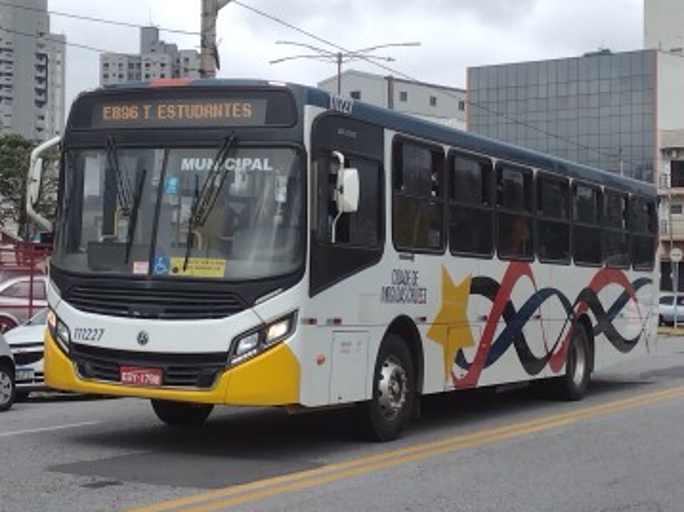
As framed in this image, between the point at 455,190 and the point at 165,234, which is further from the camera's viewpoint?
the point at 455,190

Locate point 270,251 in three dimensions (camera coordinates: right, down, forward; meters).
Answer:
(-0.60, -0.04, 10.67)

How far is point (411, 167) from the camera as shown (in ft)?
41.9

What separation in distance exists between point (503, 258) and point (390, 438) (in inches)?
138

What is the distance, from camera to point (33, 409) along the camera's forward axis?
52.5ft

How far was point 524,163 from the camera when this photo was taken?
15.8 metres

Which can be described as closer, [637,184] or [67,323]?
[67,323]

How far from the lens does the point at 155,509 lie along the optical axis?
8489 millimetres

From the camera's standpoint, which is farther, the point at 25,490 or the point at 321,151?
the point at 321,151

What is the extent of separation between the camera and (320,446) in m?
11.9

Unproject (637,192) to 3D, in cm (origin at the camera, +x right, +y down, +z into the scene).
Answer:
(470, -102, 2048)

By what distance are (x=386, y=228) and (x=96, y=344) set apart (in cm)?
299

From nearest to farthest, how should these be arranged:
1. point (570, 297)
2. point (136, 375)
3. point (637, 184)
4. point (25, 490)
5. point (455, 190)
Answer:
point (25, 490), point (136, 375), point (455, 190), point (570, 297), point (637, 184)

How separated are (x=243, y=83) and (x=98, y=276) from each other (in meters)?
2.09

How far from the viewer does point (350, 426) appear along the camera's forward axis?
40.5 ft

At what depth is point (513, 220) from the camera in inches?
606

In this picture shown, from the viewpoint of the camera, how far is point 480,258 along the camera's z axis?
14336 mm

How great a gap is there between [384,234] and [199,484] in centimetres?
353

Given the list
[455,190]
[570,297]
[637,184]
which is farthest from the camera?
[637,184]

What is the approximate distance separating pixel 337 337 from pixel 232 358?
112cm

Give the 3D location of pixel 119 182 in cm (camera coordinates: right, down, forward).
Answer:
(-195, -65, 1121)

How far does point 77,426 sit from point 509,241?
5.48 metres

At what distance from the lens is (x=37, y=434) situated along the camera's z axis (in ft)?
40.4
